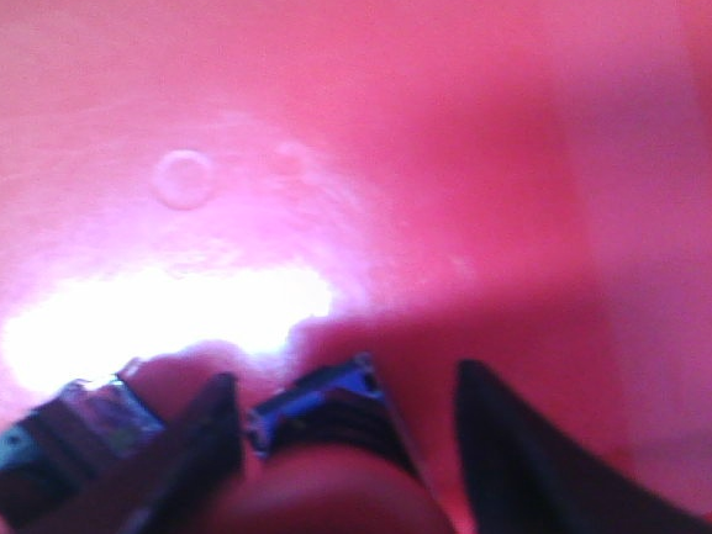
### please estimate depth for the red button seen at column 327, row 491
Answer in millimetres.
Maybe 76 mm.

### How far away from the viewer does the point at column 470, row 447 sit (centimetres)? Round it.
It's roughly 10 cm from the lens.

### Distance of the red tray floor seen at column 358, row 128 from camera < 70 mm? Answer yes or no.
No

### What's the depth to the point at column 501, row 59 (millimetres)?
Estimated at 145 mm.

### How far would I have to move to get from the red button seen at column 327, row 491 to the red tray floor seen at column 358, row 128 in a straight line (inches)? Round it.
I'd say 4 in.

